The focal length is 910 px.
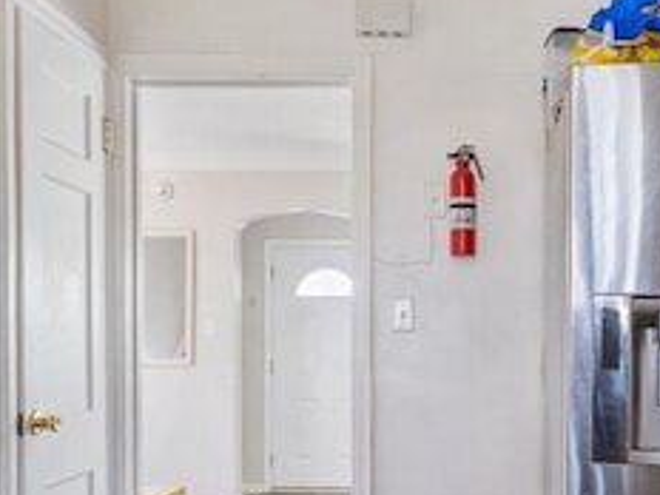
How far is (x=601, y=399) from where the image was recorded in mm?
1938

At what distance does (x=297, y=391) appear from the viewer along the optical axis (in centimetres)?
755

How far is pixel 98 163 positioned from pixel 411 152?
100 centimetres

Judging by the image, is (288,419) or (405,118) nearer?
(405,118)

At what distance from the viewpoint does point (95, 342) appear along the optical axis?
3.01m

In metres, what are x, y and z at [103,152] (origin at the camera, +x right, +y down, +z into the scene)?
(-0.71, -0.29, 3.15)

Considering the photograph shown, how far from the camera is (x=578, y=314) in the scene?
6.45 feet

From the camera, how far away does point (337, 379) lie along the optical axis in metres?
7.49

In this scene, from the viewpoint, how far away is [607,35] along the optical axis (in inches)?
86.2

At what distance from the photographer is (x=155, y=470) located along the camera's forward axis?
21.7 ft

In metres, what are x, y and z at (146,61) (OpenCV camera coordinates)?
(-0.58, -0.60, 3.24)

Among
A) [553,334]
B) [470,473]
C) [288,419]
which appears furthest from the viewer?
[288,419]

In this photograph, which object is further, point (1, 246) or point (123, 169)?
point (123, 169)

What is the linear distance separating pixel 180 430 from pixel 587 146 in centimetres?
513

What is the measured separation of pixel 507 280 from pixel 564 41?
2.55ft

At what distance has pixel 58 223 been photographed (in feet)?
9.18

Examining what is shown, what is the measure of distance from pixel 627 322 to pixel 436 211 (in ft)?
3.86

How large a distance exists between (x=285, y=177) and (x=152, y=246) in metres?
1.07

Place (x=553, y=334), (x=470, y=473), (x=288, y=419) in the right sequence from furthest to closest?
1. (x=288, y=419)
2. (x=470, y=473)
3. (x=553, y=334)

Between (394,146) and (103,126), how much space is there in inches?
36.8

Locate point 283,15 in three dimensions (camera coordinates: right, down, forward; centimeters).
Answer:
(-13, -76, 320)

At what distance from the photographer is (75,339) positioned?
2.87 m

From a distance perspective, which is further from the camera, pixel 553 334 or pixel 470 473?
pixel 470 473
